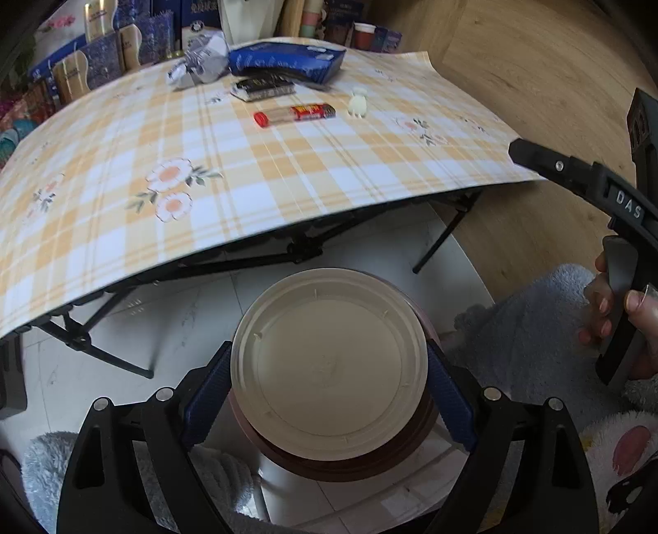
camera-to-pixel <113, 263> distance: 117 mm.
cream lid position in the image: <329, 357>
